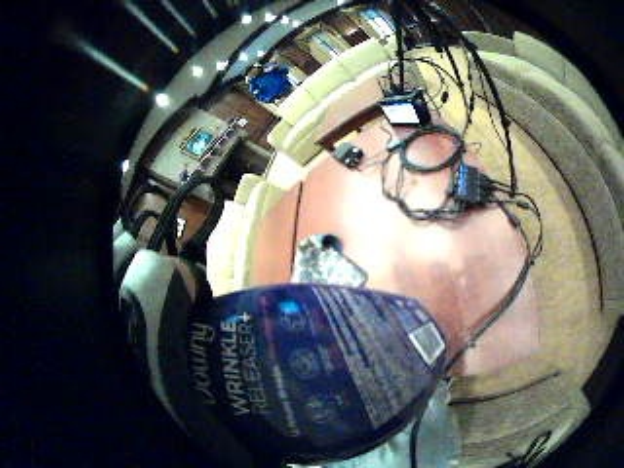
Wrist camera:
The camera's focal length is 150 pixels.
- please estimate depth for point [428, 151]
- Roughly 305mm from the viewpoint.
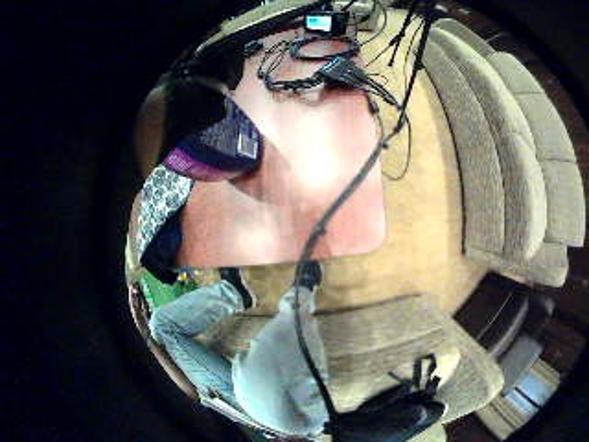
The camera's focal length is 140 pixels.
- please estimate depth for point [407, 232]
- Roughly 647mm from the viewpoint.
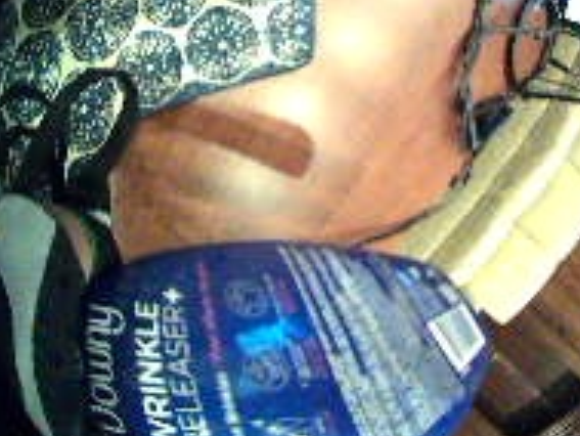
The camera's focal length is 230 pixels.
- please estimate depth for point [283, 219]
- Roughly 229mm from the viewpoint.
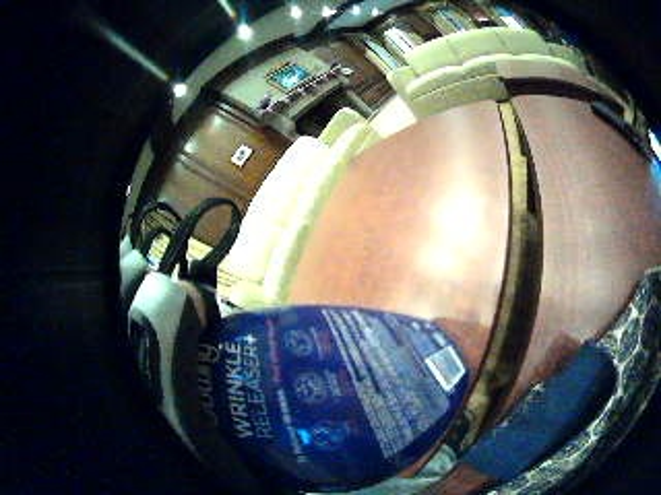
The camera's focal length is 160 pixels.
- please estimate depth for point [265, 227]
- Roughly 1111mm from the viewpoint.
